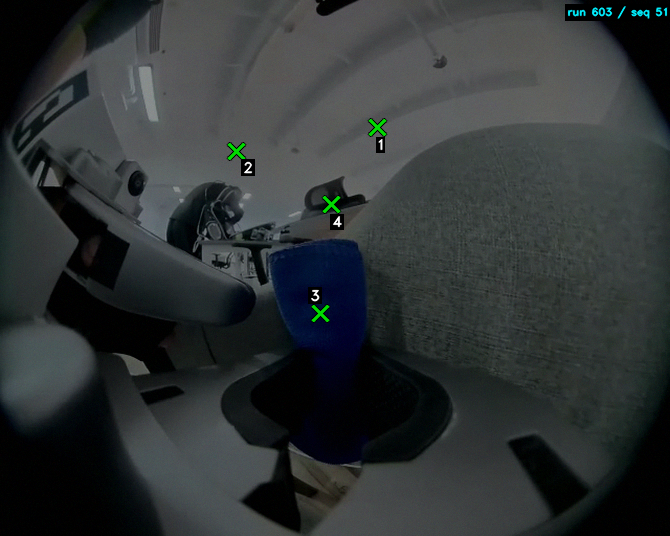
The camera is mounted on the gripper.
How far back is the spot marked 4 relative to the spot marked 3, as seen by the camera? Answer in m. 0.83 meters
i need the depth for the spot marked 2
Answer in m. 2.89 meters
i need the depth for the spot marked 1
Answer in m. 2.76 meters
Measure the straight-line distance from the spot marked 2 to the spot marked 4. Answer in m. 3.90 meters
